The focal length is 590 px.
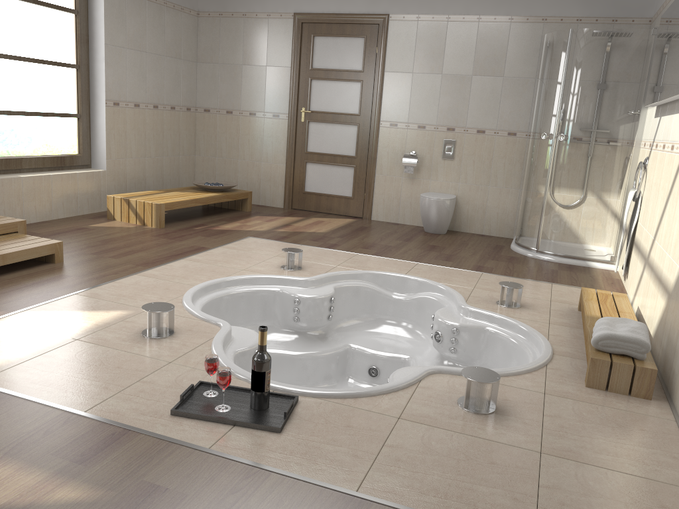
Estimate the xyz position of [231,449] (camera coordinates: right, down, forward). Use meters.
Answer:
(-0.35, 0.62, 1.89)

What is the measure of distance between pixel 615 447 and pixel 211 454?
140 cm

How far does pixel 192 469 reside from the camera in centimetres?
176

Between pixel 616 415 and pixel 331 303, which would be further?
pixel 331 303

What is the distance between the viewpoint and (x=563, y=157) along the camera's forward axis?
16.1 feet

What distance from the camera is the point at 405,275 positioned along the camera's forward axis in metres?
4.14

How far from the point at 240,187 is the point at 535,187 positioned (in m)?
3.43

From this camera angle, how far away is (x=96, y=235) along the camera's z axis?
4723 mm

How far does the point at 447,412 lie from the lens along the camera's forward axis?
7.34 ft

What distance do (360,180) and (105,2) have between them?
3011mm

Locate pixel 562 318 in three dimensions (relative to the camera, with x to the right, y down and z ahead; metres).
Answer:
(1.33, 0.38, 3.50)

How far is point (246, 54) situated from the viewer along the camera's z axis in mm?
6632

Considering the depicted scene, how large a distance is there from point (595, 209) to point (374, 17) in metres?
2.96

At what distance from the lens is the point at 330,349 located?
380cm

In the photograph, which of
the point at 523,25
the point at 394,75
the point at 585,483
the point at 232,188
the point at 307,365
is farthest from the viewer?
the point at 232,188

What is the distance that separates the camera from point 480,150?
5940 millimetres

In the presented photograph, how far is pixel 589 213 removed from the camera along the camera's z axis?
4.89 meters

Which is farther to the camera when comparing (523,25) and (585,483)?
(523,25)

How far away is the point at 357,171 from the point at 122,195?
2.45 m

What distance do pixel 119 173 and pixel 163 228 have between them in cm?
116

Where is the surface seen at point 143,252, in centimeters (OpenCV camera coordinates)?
(-144, -2, 431)

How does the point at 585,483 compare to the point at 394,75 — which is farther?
the point at 394,75

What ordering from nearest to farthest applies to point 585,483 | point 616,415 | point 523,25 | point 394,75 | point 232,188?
point 585,483 → point 616,415 → point 523,25 → point 394,75 → point 232,188
